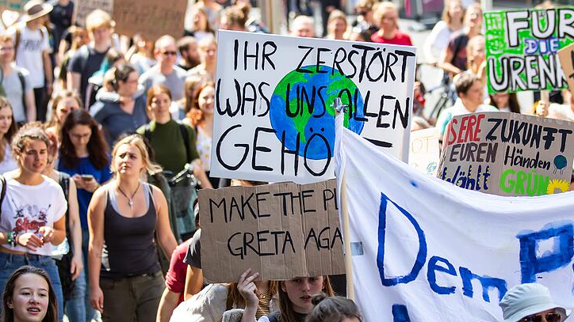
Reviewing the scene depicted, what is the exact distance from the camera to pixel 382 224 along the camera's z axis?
28.7ft

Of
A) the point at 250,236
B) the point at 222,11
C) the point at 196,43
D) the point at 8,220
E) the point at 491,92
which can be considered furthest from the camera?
the point at 222,11

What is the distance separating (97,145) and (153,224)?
223cm

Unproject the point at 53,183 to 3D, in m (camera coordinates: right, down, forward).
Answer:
(-1.40, 0.14, 11.77)

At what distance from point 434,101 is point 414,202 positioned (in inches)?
676

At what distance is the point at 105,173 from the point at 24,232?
2.27m

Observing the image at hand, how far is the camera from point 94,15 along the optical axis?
20084 millimetres

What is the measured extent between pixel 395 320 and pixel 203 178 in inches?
250

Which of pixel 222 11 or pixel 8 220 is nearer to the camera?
pixel 8 220

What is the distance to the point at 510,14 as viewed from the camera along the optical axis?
609 inches

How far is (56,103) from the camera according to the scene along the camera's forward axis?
15205mm

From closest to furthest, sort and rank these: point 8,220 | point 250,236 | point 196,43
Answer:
point 250,236 → point 8,220 → point 196,43

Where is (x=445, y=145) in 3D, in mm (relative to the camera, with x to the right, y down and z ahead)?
(862, -86, 10646)

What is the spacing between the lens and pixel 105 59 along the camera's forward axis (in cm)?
1969

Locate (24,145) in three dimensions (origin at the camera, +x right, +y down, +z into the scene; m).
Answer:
(-1.55, -0.09, 11.57)

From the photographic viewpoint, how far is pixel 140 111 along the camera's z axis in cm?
1656

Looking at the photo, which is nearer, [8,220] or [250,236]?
[250,236]

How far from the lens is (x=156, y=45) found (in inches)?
758

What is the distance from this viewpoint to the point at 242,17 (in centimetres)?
2123

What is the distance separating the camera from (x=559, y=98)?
66.6 feet

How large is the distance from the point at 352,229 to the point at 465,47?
1232cm

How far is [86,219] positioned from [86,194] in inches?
7.0

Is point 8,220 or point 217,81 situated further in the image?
point 8,220
